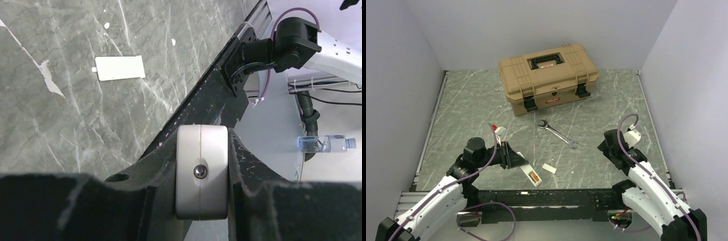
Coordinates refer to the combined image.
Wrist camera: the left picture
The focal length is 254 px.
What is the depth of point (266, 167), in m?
0.087
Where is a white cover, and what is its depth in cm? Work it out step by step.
Pixel: (120, 68)
Edges: (117, 56), (118, 79)
Apparent span = √((118 - 117)² + (79 - 56)²) = 23 px
True span ≈ 2.5 cm
Depth = focal length × true span / apparent span = 254 × 2.5 / 23 = 27.6 cm
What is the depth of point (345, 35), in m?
0.704
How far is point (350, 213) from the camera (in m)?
0.032
